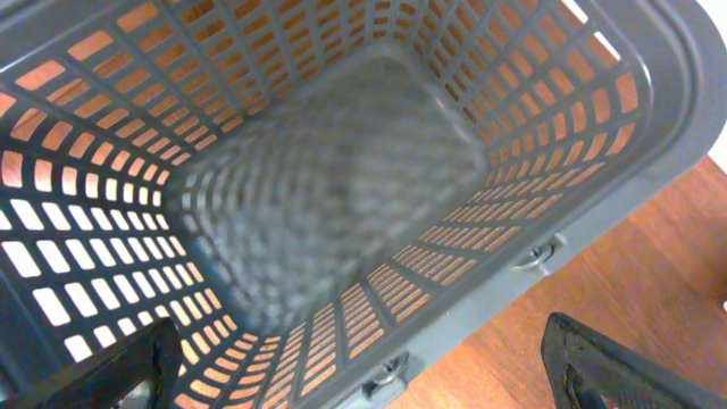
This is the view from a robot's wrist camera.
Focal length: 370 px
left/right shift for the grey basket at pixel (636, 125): Right 0.177 m
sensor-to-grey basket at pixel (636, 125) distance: 0.238 m
